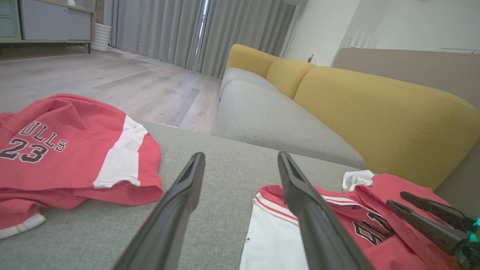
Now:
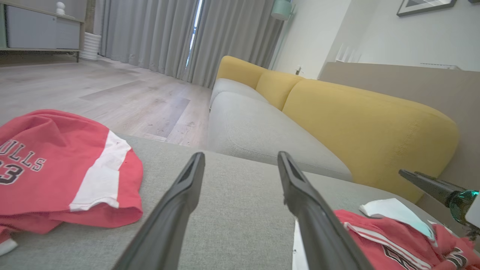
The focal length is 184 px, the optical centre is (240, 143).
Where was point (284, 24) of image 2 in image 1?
[295, 10]
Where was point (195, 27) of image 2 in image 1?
[204, 15]
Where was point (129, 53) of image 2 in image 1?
[139, 43]
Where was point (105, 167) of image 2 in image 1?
[125, 148]
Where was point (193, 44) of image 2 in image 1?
[202, 32]
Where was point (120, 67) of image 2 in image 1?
[131, 57]
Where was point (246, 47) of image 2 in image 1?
[256, 34]
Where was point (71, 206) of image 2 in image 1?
[95, 183]
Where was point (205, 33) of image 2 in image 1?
[214, 21]
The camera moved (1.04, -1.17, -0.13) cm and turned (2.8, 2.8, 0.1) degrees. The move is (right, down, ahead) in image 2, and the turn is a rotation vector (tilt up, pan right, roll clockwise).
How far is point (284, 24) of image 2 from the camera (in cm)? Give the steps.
Match in image 1: (295, 10)
Lens distortion: small
With the camera's turn undone = (295, 10) rotated by (-2.8, -2.8, -0.1) degrees = (284, 25)
Shift in y = 25 - 24 = 1 px, too small to triangulate
Estimated depth ≈ 322.7 cm
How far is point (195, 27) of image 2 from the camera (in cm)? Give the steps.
Match in image 1: (204, 15)
Lens distortion: small
With the camera's turn undone = (204, 15) rotated by (-2.8, -2.8, -0.1) degrees = (196, 27)
Shift in x = 196 - 195 = 1 px, too small to triangulate
Estimated depth ≈ 310.5 cm
